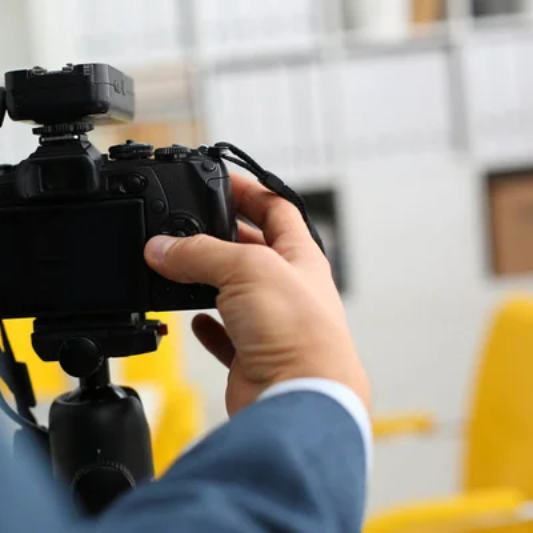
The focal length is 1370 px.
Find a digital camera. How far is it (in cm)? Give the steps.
Position in the image: (91, 205)
Edges: (88, 64), (93, 315)
Apparent size = √((93 - 88)² + (315 - 64)²) = 251 px
Actual size ≈ 12.8 cm
Depth = focal length × actual size / apparent size = 1370 × 12.8 / 251 = 69.9 cm
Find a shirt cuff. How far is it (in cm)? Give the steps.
Position in the image: (336, 396)
Edges: (287, 380), (371, 428)
Apparent size = √((371 - 287)² + (428 - 380)²) = 97 px
Actual size ≈ 4.1 cm
Depth = focal length × actual size / apparent size = 1370 × 4.1 / 97 = 57.9 cm
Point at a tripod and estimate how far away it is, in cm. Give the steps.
Position in the image: (99, 407)
Edges: (93, 316), (101, 511)
Apparent size = √((101 - 93)² + (511 - 316)²) = 195 px
Actual size ≈ 10.2 cm
Depth = focal length × actual size / apparent size = 1370 × 10.2 / 195 = 71.7 cm
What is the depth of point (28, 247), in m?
0.70
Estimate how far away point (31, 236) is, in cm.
69.8
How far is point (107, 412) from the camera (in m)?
0.72
